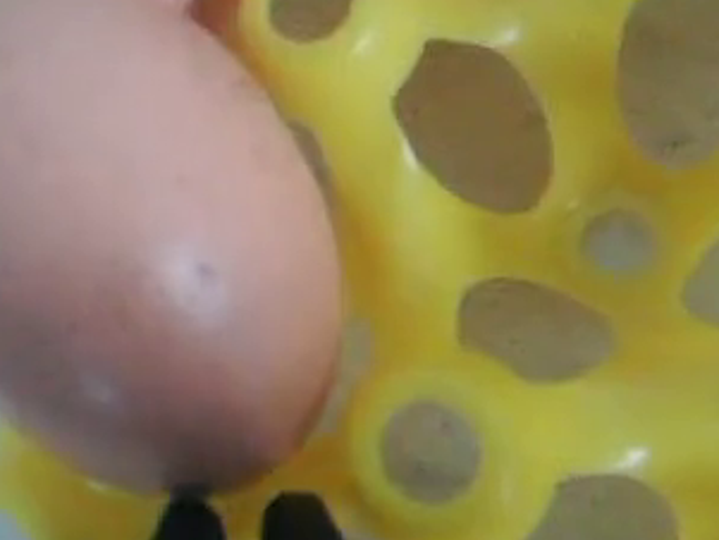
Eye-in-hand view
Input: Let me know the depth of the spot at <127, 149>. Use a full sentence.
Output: The camera depth at the spot at <127, 149> is 10.9 cm.
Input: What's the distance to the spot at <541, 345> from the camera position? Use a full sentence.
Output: Measured from the camera, the spot at <541, 345> is 13.9 cm away.
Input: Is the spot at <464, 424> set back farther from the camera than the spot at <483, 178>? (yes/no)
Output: No.
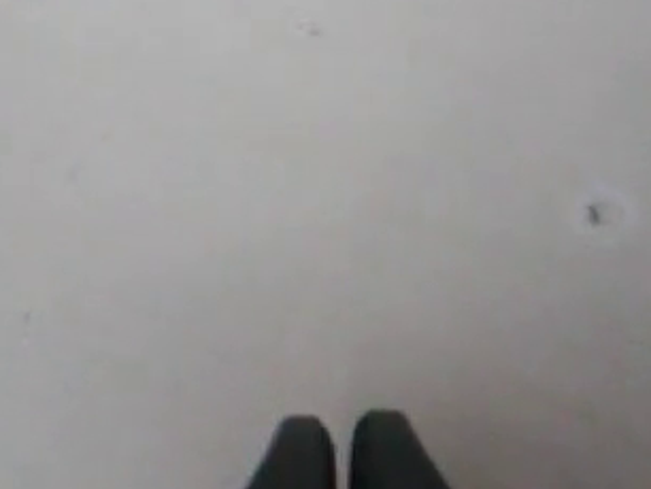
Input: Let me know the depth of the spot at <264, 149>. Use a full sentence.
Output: The camera depth at the spot at <264, 149> is 13.8 cm.
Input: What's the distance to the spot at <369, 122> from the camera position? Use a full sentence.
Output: Measured from the camera, the spot at <369, 122> is 13.1 cm away.
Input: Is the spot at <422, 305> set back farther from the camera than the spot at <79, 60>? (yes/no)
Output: No.
